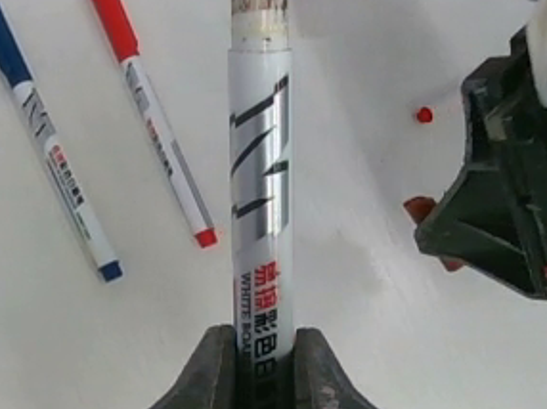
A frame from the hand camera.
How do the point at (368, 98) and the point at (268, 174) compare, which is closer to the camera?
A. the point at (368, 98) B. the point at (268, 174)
B
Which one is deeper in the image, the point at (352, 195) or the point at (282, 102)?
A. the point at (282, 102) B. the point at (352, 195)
B
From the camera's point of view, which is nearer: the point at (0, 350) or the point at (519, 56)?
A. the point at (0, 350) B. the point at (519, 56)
B
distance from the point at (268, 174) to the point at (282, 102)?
1.1 centimetres
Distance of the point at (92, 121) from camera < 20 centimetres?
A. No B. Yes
A
